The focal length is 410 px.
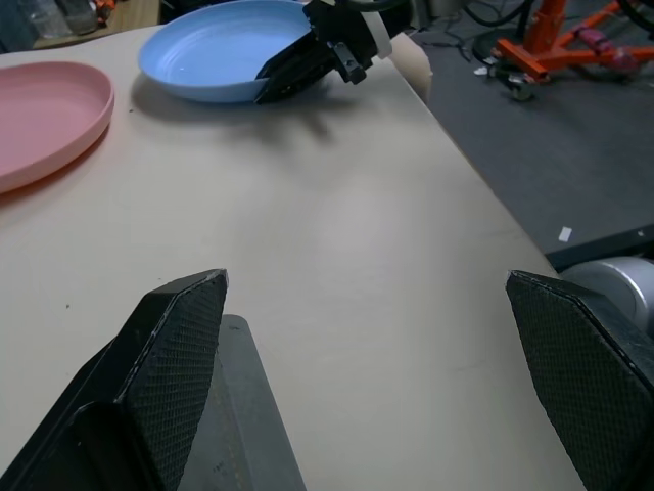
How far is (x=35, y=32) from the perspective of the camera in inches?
37.64

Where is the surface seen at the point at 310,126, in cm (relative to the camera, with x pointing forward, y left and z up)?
(32.2, 1.4, 10.0)

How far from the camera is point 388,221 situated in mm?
249

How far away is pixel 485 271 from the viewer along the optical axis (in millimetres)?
220

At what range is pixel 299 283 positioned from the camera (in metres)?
0.223

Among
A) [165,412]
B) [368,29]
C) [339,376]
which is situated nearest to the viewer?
[165,412]

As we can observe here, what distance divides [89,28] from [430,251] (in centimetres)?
116.6

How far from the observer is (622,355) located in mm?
63

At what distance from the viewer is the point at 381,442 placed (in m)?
0.168

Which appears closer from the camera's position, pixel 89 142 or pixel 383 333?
pixel 383 333

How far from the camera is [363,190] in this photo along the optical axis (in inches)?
10.59

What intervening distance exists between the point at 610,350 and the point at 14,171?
347 mm

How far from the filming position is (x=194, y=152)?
31.1 cm

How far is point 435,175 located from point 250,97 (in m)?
0.173

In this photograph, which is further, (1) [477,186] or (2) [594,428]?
(1) [477,186]

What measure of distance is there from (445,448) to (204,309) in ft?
0.417

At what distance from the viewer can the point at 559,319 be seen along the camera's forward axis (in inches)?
3.10

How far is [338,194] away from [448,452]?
0.540ft

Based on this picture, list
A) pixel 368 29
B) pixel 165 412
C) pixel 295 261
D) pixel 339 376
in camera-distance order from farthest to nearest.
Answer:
pixel 368 29, pixel 295 261, pixel 339 376, pixel 165 412

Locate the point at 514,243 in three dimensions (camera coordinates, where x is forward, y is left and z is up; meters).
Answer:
(0.231, -0.108, 0.004)

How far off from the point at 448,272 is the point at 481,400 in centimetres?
7.0

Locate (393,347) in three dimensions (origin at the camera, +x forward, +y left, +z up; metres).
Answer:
(0.195, -0.032, -0.047)

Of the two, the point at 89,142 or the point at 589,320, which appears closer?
the point at 589,320
